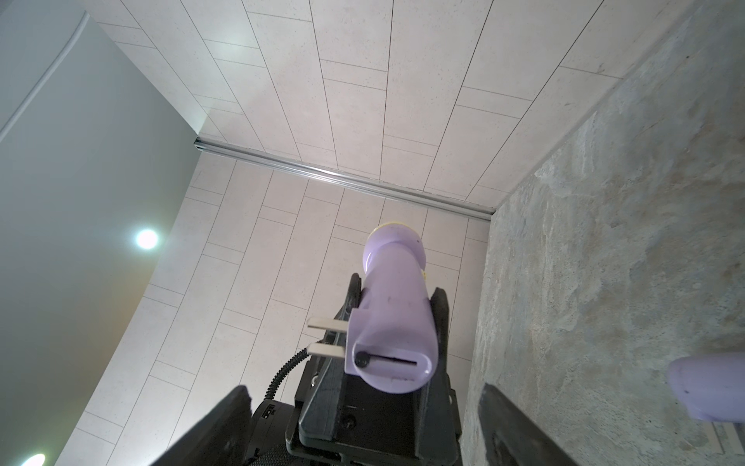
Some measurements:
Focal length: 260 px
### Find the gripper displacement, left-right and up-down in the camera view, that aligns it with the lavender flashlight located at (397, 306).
right 16 millimeters, up 13 millimeters

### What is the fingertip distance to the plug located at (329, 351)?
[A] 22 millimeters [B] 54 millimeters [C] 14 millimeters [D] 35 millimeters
D

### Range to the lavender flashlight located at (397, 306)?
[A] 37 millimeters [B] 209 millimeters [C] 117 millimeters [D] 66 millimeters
C

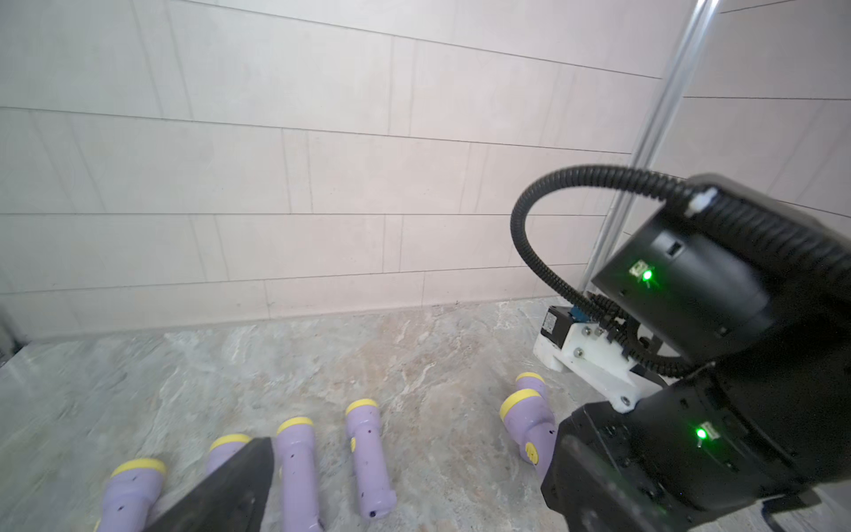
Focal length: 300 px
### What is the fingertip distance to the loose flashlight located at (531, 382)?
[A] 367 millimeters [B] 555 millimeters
A

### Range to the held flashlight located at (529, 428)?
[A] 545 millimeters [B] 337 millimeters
B

